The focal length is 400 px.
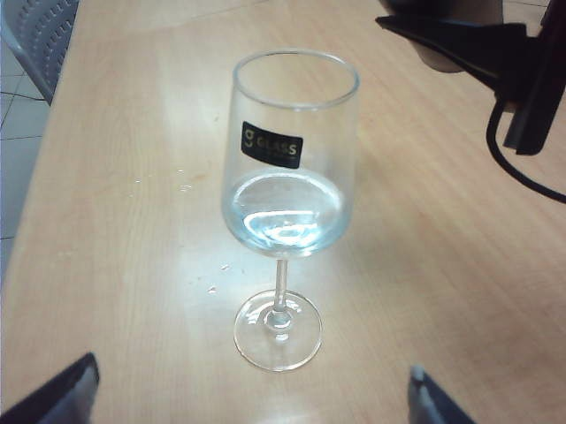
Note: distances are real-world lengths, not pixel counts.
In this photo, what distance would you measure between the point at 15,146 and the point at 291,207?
1942mm

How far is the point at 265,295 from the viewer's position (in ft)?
1.156

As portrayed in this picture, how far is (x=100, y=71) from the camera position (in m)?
0.647

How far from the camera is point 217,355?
314mm

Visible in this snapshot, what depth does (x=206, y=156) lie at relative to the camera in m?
0.499

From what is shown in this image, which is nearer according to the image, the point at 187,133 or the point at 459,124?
the point at 187,133

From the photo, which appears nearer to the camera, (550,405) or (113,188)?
(550,405)

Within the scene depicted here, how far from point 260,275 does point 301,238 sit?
0.566ft

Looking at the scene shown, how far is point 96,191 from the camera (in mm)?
443

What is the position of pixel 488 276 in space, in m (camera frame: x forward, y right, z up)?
(0.385, 0.189, -0.061)

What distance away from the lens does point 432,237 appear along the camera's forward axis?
1.375 ft

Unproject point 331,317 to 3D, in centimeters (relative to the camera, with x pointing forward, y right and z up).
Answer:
(34.3, 3.5, -9.0)

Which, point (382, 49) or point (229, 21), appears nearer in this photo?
point (382, 49)

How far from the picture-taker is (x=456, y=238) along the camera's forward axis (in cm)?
42.0

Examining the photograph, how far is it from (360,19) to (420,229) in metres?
0.639

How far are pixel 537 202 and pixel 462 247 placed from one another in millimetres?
133

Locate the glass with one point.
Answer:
[288, 177]

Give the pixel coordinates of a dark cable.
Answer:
(517, 175)

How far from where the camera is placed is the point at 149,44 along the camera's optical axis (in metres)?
0.732
